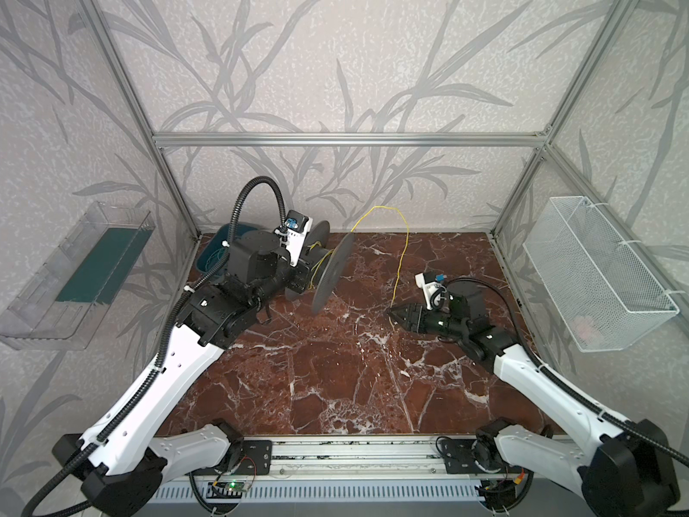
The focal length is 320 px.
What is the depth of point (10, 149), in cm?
56.3
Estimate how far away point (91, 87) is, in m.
0.75
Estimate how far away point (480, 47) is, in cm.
80.3
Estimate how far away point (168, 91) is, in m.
0.87
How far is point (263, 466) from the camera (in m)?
0.73
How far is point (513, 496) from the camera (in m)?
0.71
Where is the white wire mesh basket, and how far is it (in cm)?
(616, 305), 61.6 cm
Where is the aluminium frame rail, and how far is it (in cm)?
(161, 141), 95.9 cm
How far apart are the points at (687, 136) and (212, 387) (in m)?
1.20
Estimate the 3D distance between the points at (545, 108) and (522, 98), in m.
0.08
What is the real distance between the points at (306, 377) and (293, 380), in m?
0.04
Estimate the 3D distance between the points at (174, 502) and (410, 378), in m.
0.63
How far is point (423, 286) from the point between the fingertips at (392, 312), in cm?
10.8
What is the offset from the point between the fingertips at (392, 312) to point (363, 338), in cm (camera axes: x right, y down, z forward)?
-6.0, 10.6, 15.8
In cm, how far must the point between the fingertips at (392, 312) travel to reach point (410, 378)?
22.1
